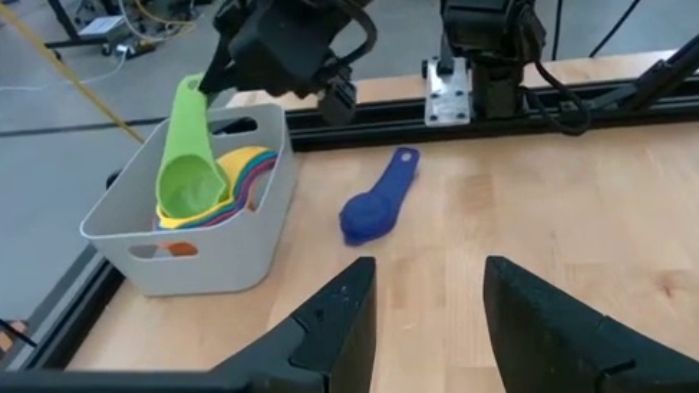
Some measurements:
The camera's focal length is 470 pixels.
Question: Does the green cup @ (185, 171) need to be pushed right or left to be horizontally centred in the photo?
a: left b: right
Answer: b

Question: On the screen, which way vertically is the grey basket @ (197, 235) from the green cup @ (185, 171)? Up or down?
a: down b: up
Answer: a

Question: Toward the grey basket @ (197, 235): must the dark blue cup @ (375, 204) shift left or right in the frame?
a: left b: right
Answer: a

